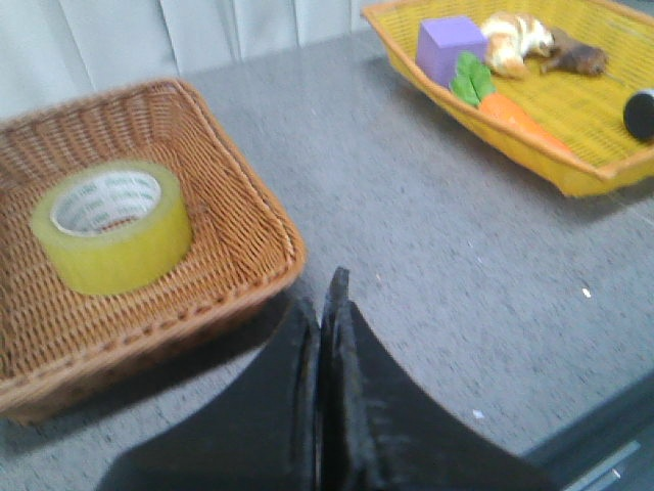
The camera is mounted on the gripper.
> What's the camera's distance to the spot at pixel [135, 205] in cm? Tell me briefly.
Somewhere near 44 cm.
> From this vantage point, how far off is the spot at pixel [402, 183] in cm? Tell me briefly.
50 cm or so.
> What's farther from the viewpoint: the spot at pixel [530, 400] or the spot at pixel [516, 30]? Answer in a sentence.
The spot at pixel [516, 30], it's more distant.
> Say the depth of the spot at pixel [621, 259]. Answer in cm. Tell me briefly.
40 cm from the camera.
